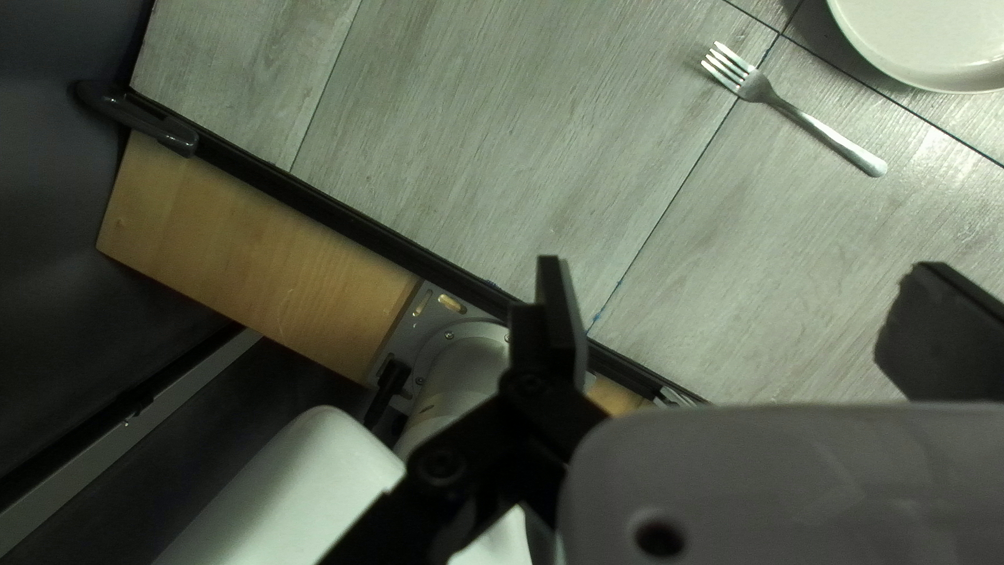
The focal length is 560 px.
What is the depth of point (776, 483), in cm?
7.0
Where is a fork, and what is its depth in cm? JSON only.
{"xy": [733, 71], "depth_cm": 45.4}
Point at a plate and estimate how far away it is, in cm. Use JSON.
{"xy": [928, 40], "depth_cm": 43.4}
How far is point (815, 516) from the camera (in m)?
0.066
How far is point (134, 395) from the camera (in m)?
0.638
